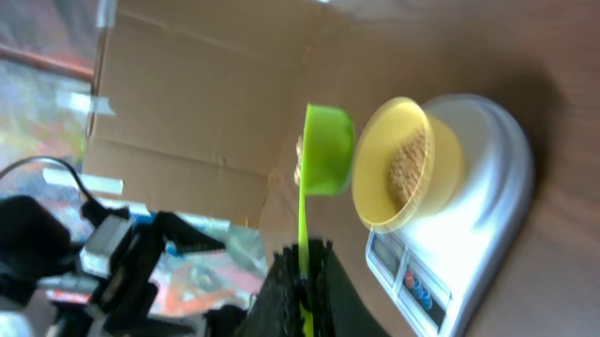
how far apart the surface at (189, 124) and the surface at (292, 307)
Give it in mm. That's roughly 1009 mm.
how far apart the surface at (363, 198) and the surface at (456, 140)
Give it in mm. That's roughly 107 mm.
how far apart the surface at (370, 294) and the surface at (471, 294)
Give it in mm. That's roughly 172 mm.
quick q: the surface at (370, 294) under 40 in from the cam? yep
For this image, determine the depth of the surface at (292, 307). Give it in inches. Looks like 2.6 in.
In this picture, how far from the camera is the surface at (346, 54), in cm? Somewhere near 66.8 cm.
